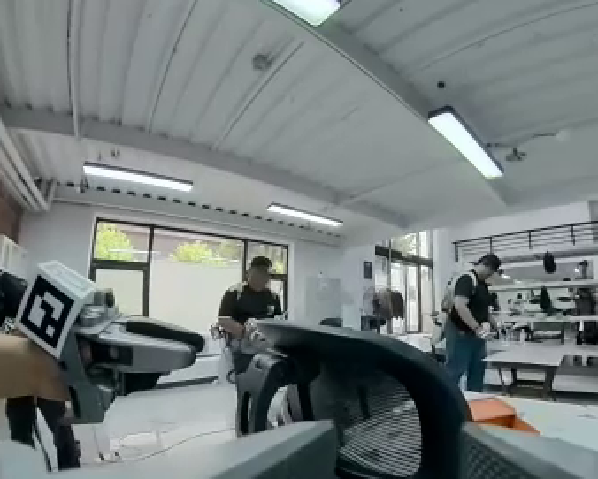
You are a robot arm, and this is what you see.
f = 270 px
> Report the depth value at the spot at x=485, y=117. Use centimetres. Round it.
198 centimetres
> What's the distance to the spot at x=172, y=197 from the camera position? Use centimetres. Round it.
455 centimetres
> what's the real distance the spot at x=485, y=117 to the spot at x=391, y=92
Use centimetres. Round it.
100 centimetres
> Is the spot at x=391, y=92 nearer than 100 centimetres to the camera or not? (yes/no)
no
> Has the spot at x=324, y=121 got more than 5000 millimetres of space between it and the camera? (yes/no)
no
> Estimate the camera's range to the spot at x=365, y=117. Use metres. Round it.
2.40 metres
